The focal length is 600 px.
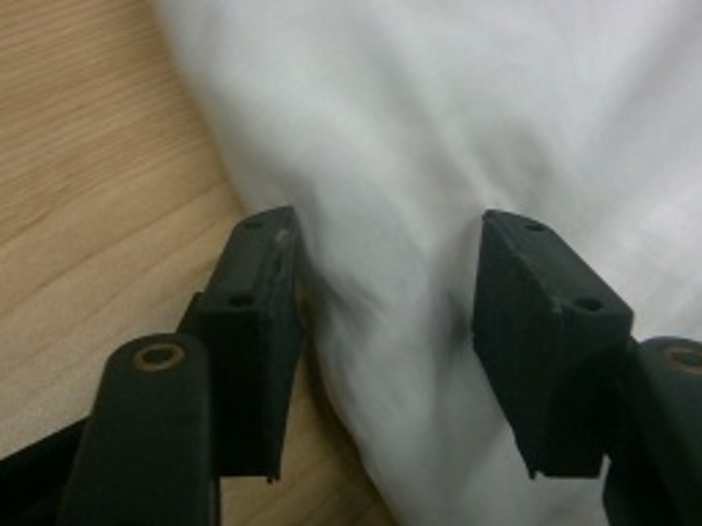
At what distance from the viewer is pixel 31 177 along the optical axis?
0.123m

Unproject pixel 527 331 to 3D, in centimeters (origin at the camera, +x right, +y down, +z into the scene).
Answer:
(2.4, 0.9, 8.2)

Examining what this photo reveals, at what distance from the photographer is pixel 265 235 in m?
0.090

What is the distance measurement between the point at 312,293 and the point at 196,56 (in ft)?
0.210

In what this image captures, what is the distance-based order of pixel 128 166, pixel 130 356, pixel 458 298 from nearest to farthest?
pixel 130 356, pixel 458 298, pixel 128 166

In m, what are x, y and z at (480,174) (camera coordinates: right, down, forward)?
(0.026, -0.018, 0.122)

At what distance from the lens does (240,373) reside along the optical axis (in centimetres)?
7.3

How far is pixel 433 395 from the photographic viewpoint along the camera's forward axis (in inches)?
3.78

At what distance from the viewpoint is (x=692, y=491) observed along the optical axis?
56 mm

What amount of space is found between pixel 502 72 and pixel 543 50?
0.017 metres

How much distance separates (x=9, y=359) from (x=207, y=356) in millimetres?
58

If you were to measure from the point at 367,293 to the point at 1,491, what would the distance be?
58 mm

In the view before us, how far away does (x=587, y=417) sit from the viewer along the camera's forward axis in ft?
0.254

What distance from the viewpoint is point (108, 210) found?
121 mm

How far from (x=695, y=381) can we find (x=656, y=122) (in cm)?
9.3

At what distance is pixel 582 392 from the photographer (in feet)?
0.250

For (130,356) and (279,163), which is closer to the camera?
(130,356)

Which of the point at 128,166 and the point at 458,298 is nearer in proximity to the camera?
the point at 458,298

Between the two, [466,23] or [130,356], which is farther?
[466,23]

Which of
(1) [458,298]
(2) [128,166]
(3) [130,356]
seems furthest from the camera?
(2) [128,166]

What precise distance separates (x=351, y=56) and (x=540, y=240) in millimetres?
65

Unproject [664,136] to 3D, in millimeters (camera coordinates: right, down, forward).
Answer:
(72, -29, 138)

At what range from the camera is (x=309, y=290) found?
0.101 meters
